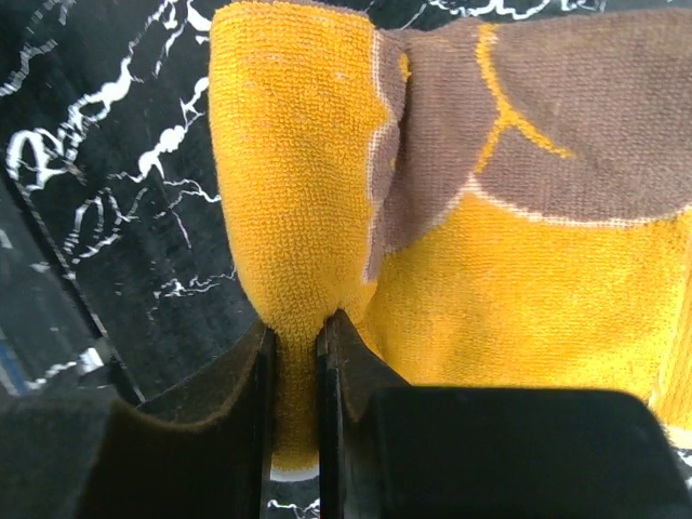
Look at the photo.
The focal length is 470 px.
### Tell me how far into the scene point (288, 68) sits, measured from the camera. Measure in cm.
The camera is 10.9 cm from point (288, 68).

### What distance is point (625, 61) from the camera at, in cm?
Roughly 11.7 cm from the viewpoint.

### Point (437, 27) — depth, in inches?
It's 6.0 in away.

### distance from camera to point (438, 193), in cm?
Depth: 14.1 cm.

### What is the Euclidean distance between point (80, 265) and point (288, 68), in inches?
roughly 6.6 in

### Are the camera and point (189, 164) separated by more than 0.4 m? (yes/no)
No.

